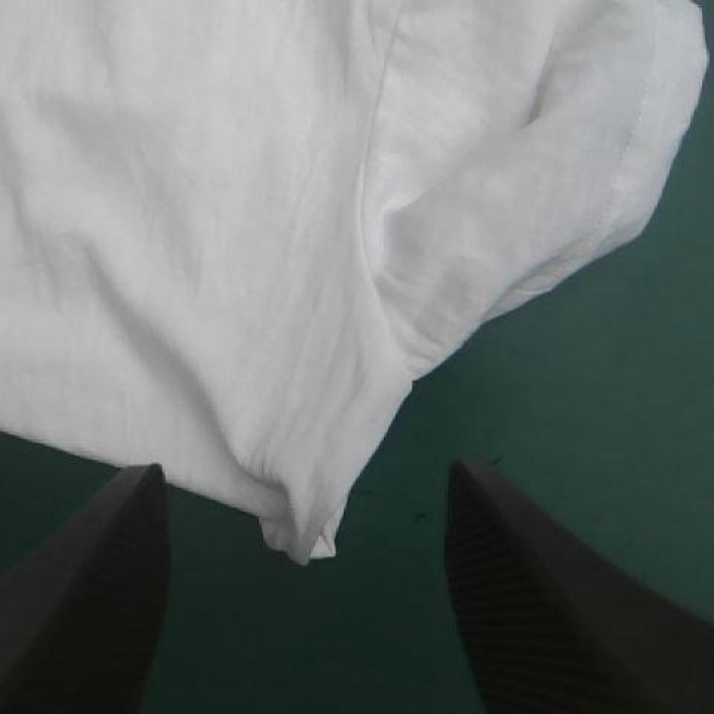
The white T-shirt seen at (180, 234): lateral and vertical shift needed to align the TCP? Left by 41 mm and up by 10 mm
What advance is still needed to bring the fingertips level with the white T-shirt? 154 mm
